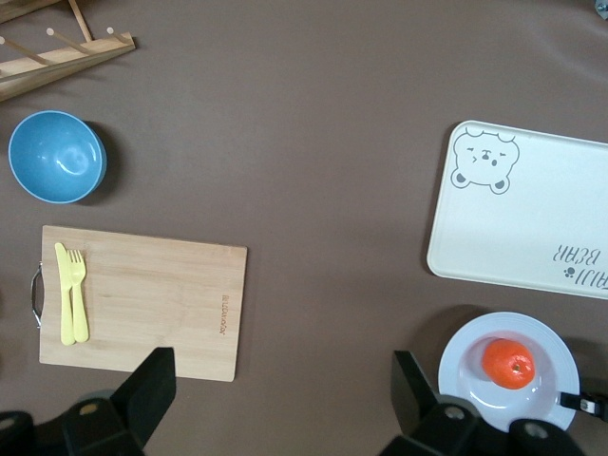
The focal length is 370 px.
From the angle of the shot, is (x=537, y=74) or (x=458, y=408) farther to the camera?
(x=537, y=74)

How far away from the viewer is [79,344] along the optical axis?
24.37 inches

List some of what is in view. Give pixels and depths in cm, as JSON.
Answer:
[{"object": "orange", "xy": [507, 363], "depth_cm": 61.3}, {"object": "plate", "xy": [474, 366], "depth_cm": 66.0}]

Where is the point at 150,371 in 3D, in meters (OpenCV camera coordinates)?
(-0.055, 0.049, 0.128)

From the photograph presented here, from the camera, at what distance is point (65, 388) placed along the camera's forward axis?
2.086ft

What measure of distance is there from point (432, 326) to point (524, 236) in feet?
0.739

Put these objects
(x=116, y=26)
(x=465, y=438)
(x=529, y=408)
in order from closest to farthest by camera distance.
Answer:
(x=465, y=438) → (x=116, y=26) → (x=529, y=408)

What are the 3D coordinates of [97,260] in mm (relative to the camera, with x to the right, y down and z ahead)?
(-343, 47, 599)

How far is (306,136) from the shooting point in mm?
601

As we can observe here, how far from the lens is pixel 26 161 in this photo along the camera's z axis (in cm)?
55.0

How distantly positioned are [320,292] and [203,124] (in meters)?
0.338

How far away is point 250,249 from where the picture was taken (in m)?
0.620

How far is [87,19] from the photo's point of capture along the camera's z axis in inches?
22.09

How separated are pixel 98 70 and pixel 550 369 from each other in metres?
0.923

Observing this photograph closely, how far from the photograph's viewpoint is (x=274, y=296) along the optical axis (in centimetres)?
63.4

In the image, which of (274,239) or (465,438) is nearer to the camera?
(465,438)

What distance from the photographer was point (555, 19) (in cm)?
59.5

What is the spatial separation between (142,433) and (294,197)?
1.667 ft
